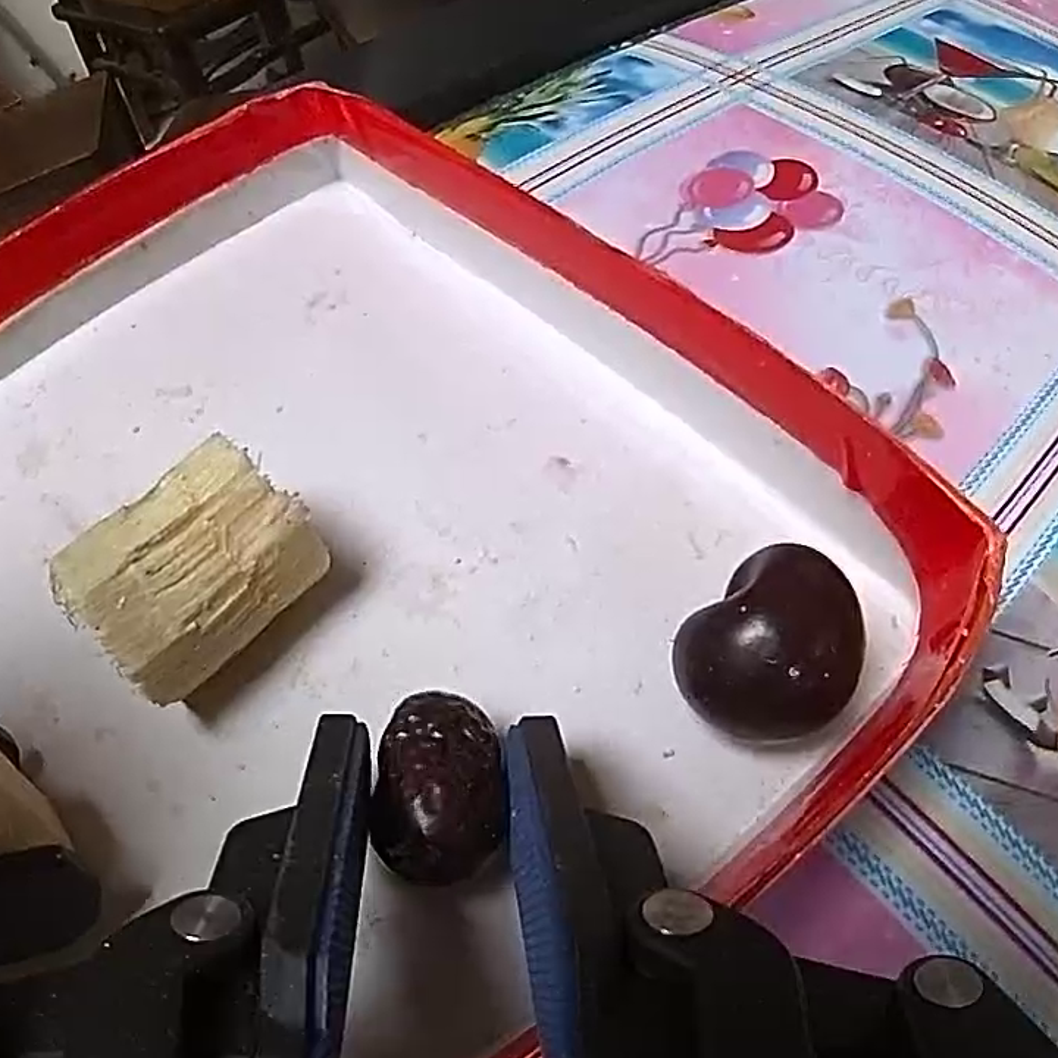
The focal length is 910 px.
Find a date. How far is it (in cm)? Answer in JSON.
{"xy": [438, 805], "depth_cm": 11.2}
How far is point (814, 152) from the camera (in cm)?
22.1
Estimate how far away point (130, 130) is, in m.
1.03
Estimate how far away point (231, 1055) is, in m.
0.07
